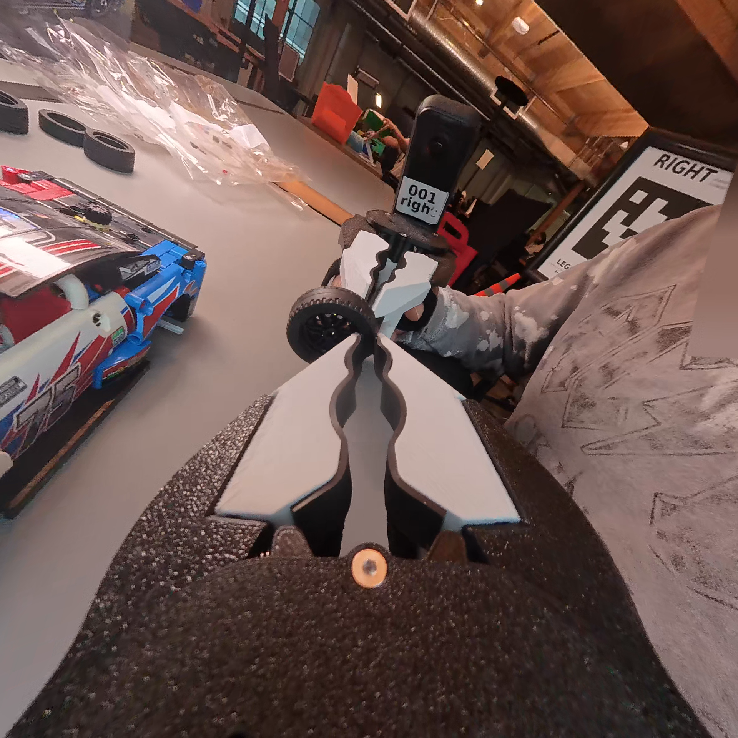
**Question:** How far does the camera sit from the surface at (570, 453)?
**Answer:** Approximately 23.3 cm.

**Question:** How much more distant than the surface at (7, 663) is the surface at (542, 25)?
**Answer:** Depth difference is 405.9 cm.

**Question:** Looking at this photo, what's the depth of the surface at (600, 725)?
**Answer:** About 3.7 cm.

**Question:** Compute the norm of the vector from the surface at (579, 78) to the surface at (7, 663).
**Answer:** They're about 678.6 cm apart.

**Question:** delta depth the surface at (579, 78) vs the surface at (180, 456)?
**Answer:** The gap is 423.5 cm.

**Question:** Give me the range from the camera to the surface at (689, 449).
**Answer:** About 17.2 cm from the camera.

